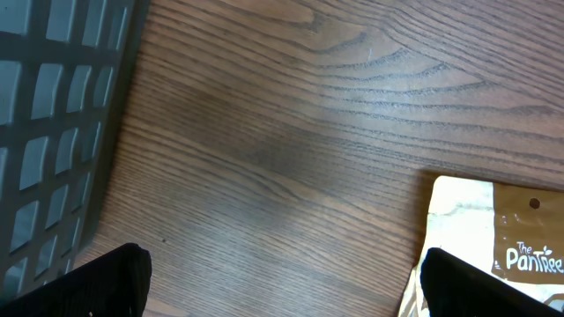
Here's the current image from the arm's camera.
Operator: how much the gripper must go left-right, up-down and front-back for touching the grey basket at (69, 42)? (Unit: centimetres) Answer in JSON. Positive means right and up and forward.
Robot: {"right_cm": -9.9, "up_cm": 6.3, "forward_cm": 7.1}
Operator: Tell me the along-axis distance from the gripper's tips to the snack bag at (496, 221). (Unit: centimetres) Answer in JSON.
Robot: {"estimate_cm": 8.8}
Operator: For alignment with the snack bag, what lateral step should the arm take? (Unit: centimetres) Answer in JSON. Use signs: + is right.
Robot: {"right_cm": 14.9}
